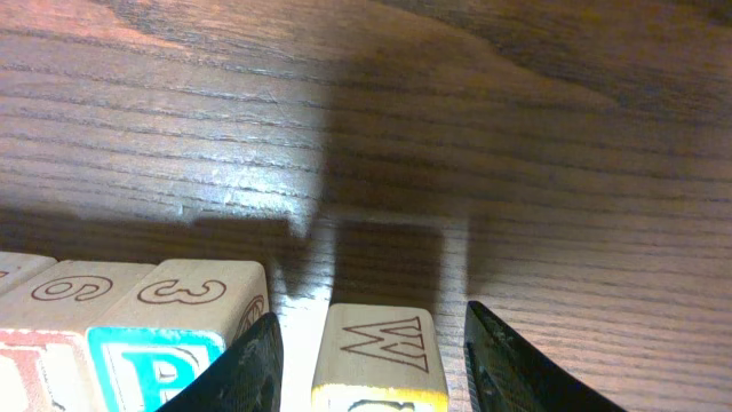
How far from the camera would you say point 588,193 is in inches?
3.69

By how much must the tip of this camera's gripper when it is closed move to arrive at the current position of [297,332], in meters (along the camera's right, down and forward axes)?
(-0.019, 0.003, 0.016)

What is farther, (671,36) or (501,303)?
(501,303)

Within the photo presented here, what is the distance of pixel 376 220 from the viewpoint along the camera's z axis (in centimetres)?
9.8

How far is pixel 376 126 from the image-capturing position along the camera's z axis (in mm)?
90

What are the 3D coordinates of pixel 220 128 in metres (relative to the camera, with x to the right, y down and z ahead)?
(-0.035, -0.019, 0.092)

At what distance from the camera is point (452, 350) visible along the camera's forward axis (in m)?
0.111

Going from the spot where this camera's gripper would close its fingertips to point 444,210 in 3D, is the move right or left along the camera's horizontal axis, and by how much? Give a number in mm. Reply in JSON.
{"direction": "right", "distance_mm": 22}

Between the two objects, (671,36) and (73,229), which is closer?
(671,36)

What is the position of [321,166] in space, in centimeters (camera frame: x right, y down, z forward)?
(-1.0, -1.0, 9.4)

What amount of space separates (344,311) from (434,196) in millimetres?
40

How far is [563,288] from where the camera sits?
10.3cm

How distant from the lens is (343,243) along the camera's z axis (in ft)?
0.330

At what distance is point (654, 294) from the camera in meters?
0.102

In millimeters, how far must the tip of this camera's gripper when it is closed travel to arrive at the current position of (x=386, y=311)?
11

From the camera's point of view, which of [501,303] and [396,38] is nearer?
[396,38]

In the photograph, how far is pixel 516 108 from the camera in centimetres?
8.8

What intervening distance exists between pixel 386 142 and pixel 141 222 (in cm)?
7.0

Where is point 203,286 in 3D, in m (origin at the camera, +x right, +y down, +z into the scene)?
(-0.039, 0.020, 0.091)

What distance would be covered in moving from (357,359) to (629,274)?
78 mm

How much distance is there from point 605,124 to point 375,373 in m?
0.079

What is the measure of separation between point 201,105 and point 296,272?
50 millimetres

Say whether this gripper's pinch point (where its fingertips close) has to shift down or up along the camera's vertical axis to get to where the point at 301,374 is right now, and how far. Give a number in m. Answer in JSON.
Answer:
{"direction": "down", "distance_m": 0.019}

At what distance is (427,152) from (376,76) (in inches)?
0.87

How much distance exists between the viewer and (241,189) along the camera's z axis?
97 millimetres
